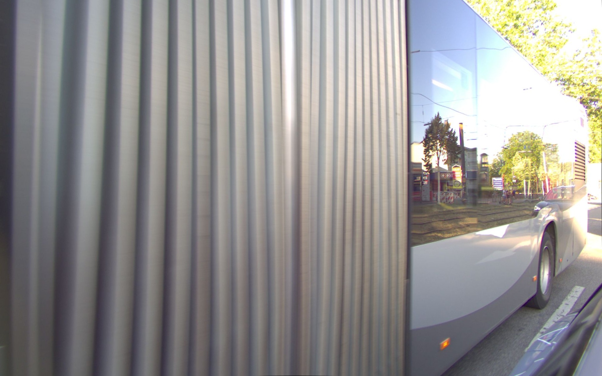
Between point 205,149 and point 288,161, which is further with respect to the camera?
point 288,161

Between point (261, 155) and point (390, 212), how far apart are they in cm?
289

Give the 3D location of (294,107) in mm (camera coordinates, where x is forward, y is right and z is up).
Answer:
(1361, -12, 323)

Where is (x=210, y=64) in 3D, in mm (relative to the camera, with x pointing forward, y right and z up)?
(1056, -295, 391)

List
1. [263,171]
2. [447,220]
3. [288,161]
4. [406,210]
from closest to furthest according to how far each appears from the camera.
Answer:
[263,171] → [288,161] → [406,210] → [447,220]

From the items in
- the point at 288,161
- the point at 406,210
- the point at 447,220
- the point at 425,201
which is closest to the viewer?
the point at 288,161

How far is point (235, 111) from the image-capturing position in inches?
41.5

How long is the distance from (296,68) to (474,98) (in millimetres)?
1682

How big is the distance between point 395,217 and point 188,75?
10.4ft

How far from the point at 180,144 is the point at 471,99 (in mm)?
2185

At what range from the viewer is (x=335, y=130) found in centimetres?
153

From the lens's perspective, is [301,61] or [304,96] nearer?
[301,61]

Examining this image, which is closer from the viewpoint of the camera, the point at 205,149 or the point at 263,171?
the point at 205,149

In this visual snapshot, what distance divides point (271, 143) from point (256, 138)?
7 cm

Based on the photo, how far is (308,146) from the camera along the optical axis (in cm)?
130

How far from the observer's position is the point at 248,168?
1.16 m

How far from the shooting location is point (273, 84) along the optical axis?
117 centimetres

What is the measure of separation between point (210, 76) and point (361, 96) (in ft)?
2.73

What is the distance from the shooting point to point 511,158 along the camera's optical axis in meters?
5.65

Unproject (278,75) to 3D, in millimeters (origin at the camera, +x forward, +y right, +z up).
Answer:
(1204, -71, 405)

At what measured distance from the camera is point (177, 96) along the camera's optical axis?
1.02m

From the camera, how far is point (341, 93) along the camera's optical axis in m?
1.49

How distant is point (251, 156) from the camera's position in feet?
3.87
